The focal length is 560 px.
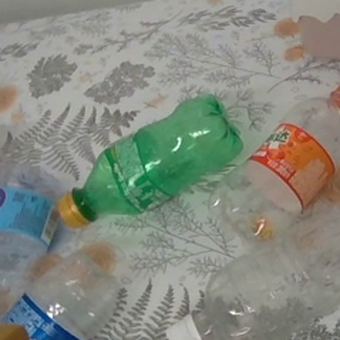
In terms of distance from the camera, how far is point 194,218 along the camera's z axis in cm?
47.0

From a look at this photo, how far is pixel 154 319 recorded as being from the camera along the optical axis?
431mm

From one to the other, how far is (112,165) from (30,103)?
19.9 cm

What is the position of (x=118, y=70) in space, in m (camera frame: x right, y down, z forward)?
(-0.052, -0.105, 0.604)

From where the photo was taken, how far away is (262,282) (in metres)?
0.390

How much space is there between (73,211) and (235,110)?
17.1 centimetres

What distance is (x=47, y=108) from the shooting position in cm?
60.5

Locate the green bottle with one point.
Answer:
(153, 162)

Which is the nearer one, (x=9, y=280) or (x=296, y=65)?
(x=9, y=280)

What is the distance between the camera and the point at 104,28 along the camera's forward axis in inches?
25.71

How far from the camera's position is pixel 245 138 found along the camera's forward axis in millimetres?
498

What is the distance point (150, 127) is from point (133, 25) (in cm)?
22.2

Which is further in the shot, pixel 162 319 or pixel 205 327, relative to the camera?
pixel 162 319

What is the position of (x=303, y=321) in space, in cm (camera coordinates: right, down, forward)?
(9.3, 10.5, 38.3)

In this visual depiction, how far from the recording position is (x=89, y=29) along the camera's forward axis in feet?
2.165

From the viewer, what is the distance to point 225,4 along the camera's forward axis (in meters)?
0.611

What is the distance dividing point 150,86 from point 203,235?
18.7 cm

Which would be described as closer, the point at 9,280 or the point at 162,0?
the point at 9,280
